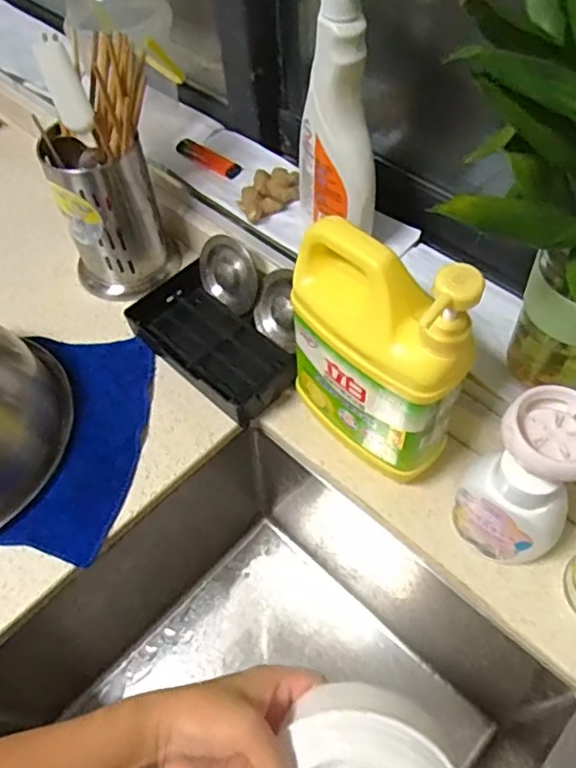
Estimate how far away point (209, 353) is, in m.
0.617
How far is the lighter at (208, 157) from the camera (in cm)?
70.7
